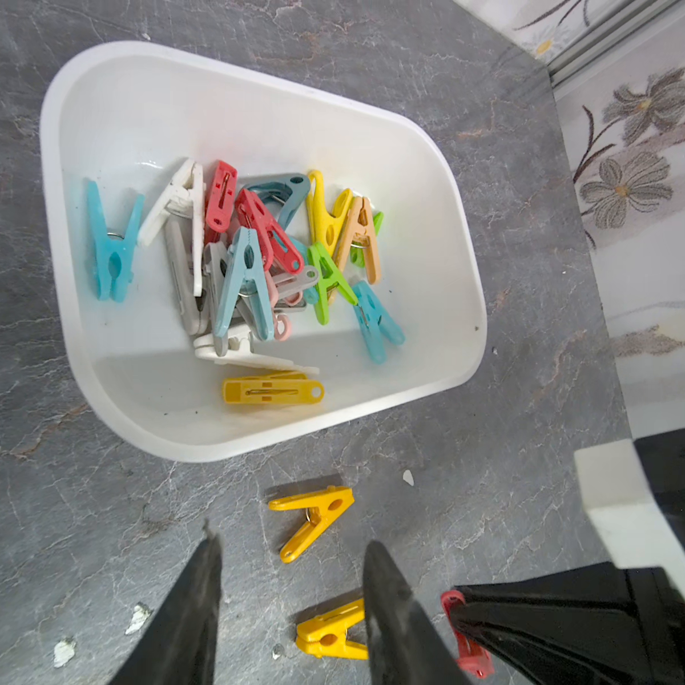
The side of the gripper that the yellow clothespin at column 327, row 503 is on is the right.
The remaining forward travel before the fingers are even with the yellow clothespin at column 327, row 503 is 9.9 centimetres.
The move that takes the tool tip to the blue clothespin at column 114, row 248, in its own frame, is 8.5 centimetres left, 4.1 centimetres up and 12.3 centimetres forward.
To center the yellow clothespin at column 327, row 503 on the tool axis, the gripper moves 2.3 centimetres right and 9.5 centimetres down.
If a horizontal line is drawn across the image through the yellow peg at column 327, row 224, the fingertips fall below it.
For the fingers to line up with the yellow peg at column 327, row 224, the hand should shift 2.7 centimetres right.
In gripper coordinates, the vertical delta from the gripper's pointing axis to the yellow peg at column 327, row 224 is 3.6 centimetres up.
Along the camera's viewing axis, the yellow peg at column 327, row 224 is 25.9 centimetres out.
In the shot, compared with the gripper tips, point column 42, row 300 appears higher.
